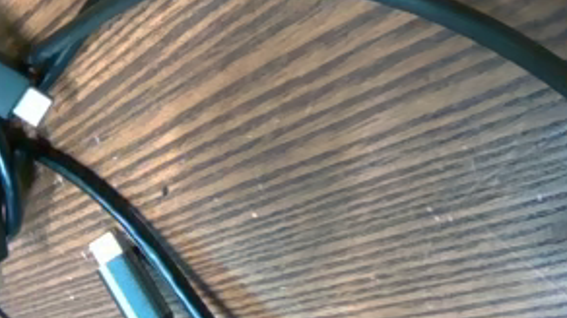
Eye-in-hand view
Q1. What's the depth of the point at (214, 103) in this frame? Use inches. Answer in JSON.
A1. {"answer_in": 5.3}

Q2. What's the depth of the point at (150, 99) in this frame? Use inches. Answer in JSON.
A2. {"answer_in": 5.6}

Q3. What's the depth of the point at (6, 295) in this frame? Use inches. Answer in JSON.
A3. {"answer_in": 9.1}

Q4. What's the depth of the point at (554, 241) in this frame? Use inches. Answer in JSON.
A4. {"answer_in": 4.5}

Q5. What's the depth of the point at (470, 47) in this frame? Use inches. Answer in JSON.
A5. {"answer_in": 4.0}

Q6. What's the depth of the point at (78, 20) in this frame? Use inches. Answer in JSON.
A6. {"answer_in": 5.3}

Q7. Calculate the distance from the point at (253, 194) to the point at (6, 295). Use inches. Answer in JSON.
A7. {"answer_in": 5.3}

